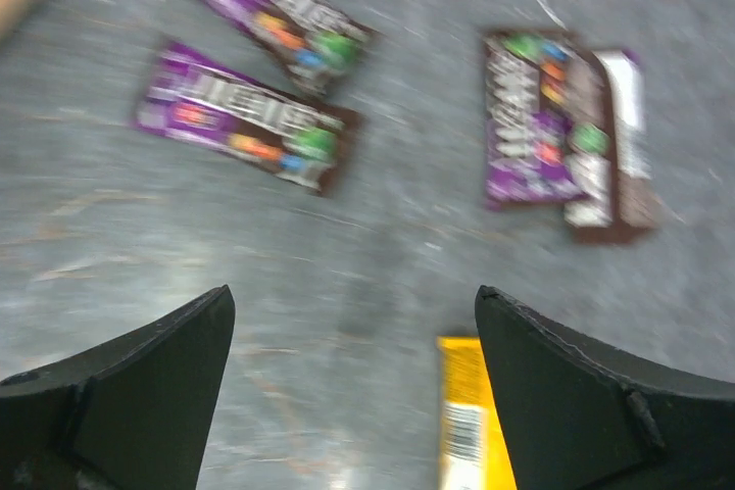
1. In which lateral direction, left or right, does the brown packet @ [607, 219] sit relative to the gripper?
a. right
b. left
a
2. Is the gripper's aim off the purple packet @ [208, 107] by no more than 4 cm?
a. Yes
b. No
b
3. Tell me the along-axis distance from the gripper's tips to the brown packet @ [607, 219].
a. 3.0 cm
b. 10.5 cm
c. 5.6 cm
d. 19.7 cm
b
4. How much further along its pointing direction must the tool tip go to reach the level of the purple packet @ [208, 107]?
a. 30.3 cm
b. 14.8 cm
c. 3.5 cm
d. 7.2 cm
b
